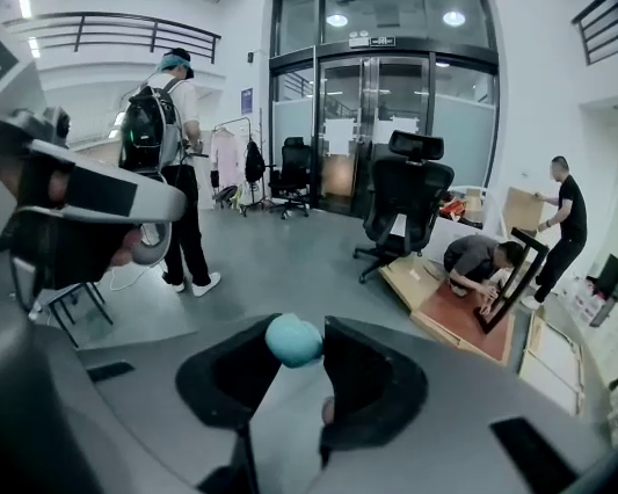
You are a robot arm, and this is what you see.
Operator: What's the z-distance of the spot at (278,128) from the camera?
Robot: 253.6 cm.
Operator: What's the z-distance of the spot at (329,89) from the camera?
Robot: 195.1 cm.
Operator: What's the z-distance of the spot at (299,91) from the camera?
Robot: 211.9 cm.
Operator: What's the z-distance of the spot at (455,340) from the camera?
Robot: 86.3 cm.
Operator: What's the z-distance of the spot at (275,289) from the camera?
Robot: 133.9 cm.
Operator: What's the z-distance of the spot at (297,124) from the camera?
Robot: 238.2 cm.
